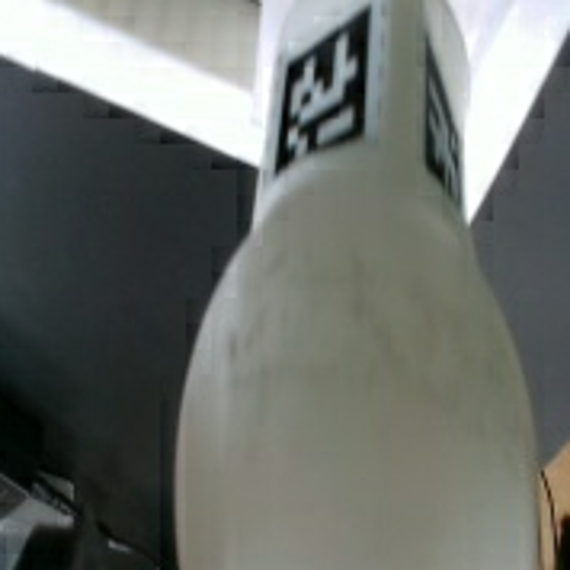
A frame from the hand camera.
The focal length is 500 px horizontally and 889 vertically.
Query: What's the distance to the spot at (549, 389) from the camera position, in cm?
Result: 30.8 cm
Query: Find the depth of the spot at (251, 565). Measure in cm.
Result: 7.1 cm
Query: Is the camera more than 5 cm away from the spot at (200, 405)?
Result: yes
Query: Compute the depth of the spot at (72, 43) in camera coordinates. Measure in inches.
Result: 7.3 in
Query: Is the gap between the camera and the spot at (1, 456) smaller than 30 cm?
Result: no
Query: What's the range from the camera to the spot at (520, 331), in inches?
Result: 11.3 in
